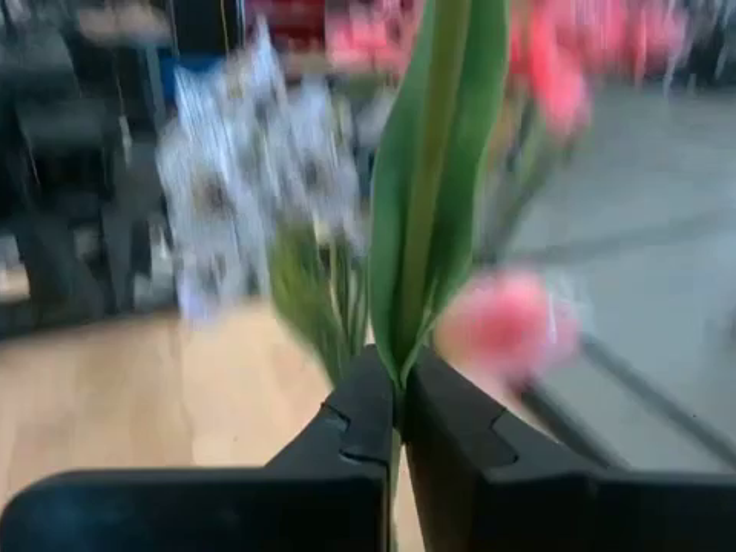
Input: Tell me the distance from the viewpoint to the long green leaf at (425, 230). In m, please. Tell me briefly.
Output: Measured from the camera, the long green leaf at (425, 230) is 0.090m away.
Input: What distance is the surface at (660, 270) from the camera at in m? Tell me briefly.
Output: The estimated depth of the surface at (660, 270) from the camera is 2.653m.
Input: Distance from camera to the surface at (675, 289): does it exceed 1.8m? Answer yes or no.
Output: yes
Input: What distance is there between the long green leaf at (425, 230) and the surface at (114, 227) in m? Tell me briefly.
Output: The long green leaf at (425, 230) and the surface at (114, 227) sit about 0.308m from each other.
Input: Find the distance between the surface at (48, 183) and the camera. In m, please. Tell me briefly.
Output: Looking through the camera, the surface at (48, 183) is about 0.319m away.
